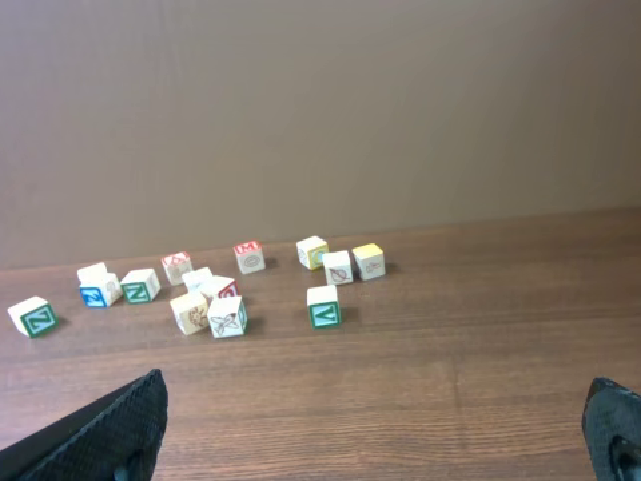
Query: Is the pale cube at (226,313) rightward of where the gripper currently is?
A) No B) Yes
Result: A) No
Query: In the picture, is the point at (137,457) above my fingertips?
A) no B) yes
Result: A) no
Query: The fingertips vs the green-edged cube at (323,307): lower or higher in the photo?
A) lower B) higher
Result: A) lower
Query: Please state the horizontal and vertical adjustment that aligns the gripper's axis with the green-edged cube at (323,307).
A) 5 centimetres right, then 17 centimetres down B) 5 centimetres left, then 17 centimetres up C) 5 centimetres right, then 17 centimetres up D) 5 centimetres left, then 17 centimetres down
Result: D) 5 centimetres left, then 17 centimetres down
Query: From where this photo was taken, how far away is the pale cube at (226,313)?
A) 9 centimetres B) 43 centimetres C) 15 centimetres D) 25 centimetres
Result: B) 43 centimetres
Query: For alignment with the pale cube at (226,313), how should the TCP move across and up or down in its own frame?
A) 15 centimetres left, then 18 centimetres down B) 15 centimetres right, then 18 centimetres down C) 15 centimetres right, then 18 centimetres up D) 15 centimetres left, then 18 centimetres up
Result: A) 15 centimetres left, then 18 centimetres down
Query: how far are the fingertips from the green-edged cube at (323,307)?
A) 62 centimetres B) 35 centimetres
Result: B) 35 centimetres
